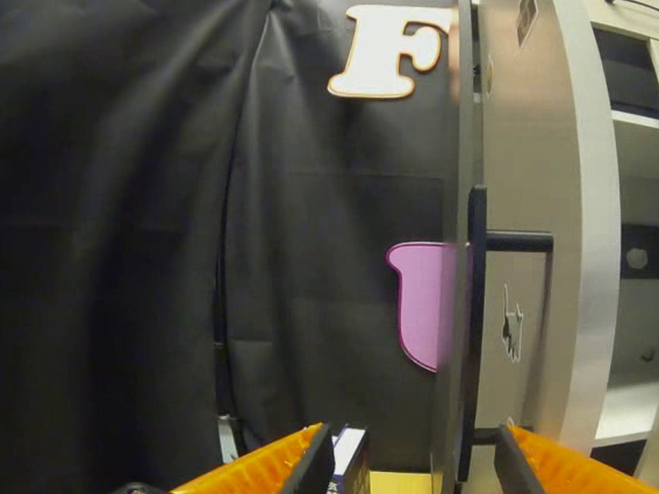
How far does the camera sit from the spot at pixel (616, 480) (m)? 0.06 m
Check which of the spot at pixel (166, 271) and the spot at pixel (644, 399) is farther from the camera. The spot at pixel (166, 271)
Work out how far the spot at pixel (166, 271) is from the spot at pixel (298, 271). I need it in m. 0.26 m
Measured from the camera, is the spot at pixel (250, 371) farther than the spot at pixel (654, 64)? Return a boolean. True
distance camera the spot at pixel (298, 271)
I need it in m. 0.74 m
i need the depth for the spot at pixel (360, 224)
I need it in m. 0.73 m
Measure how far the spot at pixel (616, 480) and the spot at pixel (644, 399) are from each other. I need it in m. 0.52 m
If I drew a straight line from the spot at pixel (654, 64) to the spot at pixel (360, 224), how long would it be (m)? 0.60 m
